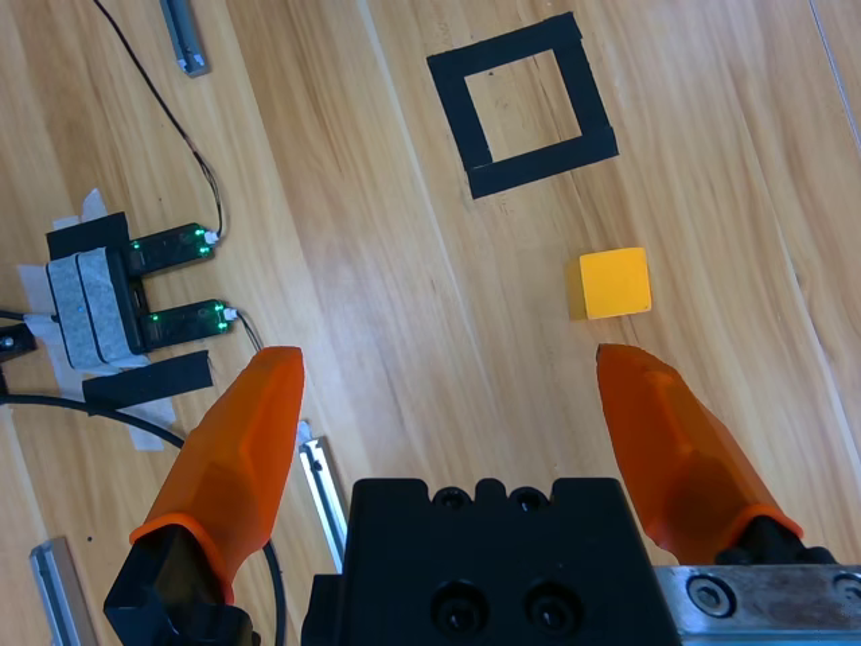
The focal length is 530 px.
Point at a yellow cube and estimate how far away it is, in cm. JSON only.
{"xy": [616, 290], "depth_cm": 31.0}
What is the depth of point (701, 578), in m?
0.074
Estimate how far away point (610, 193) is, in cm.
35.1
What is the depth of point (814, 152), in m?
0.348
